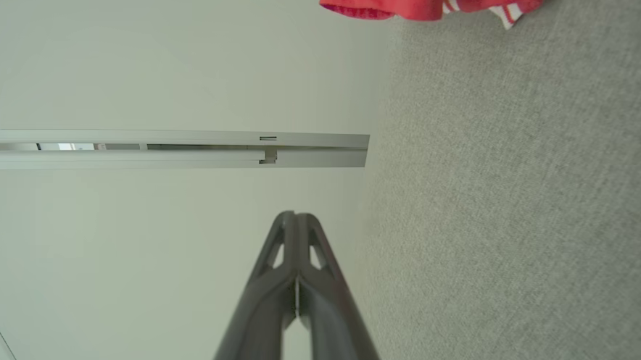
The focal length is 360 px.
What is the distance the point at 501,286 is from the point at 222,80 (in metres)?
0.480

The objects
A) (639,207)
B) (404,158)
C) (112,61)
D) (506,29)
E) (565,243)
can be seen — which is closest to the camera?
(639,207)

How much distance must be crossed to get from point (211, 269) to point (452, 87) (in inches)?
22.97

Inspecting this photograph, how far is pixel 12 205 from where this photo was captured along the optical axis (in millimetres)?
572

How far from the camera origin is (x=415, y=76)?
0.993 feet

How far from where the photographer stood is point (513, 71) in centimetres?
18.9

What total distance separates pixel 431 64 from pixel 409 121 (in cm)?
5.2

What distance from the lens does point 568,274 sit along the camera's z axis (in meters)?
0.157

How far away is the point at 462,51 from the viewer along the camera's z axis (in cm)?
23.5

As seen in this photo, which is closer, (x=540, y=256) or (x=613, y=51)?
(x=613, y=51)

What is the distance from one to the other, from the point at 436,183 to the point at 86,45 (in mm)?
514

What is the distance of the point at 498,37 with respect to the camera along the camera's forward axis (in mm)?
200

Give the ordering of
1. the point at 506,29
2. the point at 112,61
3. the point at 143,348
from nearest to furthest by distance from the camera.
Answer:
the point at 506,29 → the point at 112,61 → the point at 143,348

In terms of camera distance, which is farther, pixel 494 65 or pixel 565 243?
pixel 494 65

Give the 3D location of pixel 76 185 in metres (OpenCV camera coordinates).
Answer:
(-0.414, 0.008, 0.569)

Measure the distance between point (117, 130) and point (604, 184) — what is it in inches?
23.33

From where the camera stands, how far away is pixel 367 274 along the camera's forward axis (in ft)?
1.380

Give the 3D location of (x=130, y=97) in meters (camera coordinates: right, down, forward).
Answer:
(-0.293, -0.128, 0.529)

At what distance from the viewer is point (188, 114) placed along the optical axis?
0.556 m

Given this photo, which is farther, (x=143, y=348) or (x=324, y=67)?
(x=143, y=348)

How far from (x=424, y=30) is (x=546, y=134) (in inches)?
6.16

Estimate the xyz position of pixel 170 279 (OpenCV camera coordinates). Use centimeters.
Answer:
(-29.7, 19.9, 68.1)

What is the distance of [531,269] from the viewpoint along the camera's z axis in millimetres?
177
